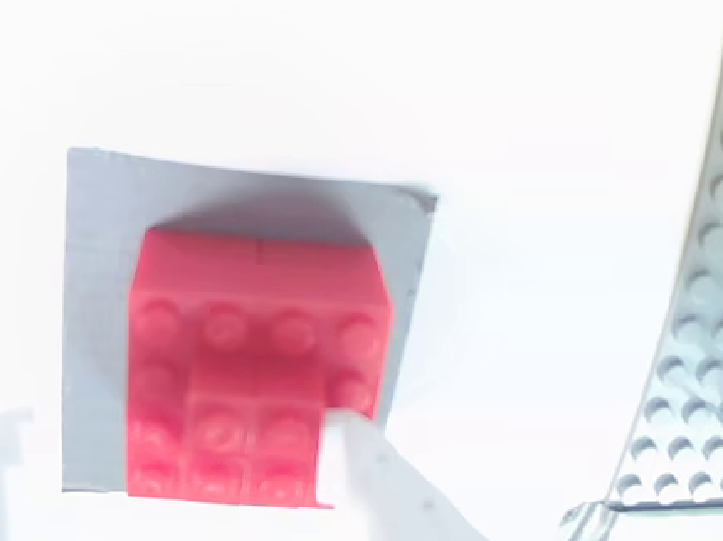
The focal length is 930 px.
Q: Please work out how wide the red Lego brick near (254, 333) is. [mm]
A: 31 mm
